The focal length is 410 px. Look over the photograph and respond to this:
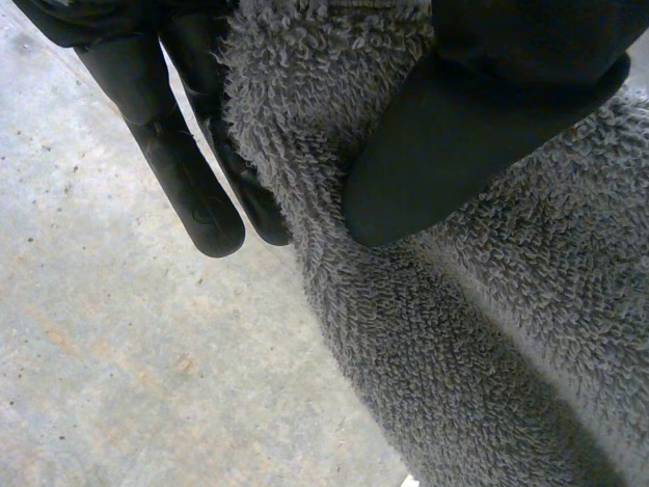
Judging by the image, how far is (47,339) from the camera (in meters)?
0.653

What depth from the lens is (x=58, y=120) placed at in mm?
745

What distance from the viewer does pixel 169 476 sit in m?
0.632

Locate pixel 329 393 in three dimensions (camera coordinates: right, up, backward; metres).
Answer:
(0.009, -0.261, -0.705)

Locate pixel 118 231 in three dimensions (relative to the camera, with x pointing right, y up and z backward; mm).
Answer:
(-360, 22, -714)

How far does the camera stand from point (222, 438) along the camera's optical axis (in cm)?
65.8

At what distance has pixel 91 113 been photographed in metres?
0.759

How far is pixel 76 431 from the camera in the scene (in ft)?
2.059

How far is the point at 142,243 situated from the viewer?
0.715 meters

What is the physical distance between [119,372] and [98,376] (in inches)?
1.30

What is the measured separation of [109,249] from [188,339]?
20.7 centimetres

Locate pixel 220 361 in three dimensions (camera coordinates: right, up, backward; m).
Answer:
(-0.176, -0.201, -0.688)

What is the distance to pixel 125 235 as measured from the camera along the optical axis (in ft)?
2.343

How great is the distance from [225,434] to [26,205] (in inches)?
20.41

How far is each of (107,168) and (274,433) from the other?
55.3 cm

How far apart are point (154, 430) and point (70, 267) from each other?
306mm

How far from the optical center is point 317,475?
2.189 ft

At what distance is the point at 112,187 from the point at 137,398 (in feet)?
1.208
